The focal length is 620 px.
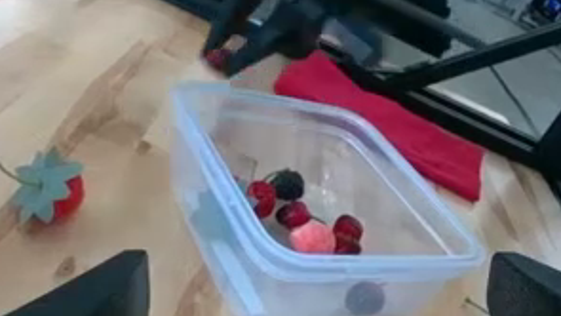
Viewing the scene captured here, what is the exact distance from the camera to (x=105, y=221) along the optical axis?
1.176 ft

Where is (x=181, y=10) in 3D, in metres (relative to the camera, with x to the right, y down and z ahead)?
(-0.118, -0.174, 0.731)

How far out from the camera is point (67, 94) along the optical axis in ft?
1.51

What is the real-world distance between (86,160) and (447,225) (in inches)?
9.41

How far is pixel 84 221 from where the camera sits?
1.152 ft

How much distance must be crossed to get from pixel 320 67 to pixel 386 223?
0.34m

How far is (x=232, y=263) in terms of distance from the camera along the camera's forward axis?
0.33 m

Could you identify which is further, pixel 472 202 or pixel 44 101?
pixel 472 202

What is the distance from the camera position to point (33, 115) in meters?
0.42

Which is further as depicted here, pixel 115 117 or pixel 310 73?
pixel 310 73

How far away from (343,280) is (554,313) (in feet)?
0.76

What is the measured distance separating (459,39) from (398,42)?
12.8 centimetres

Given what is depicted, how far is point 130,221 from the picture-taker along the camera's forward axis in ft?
1.21

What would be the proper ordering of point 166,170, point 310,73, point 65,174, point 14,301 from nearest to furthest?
point 14,301 < point 65,174 < point 166,170 < point 310,73

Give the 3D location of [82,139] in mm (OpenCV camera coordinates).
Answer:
(-136, -12, 418)

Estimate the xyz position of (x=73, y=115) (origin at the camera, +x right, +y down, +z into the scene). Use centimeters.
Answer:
(-14.9, -3.1, 43.8)

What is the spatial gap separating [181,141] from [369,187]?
0.17 metres

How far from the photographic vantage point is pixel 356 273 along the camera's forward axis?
0.31 meters

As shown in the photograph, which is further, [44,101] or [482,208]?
[482,208]

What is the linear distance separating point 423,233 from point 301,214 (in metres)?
0.08

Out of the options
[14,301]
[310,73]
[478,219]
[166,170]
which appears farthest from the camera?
[310,73]

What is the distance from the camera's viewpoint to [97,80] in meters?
0.50

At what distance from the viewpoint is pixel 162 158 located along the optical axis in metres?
0.44
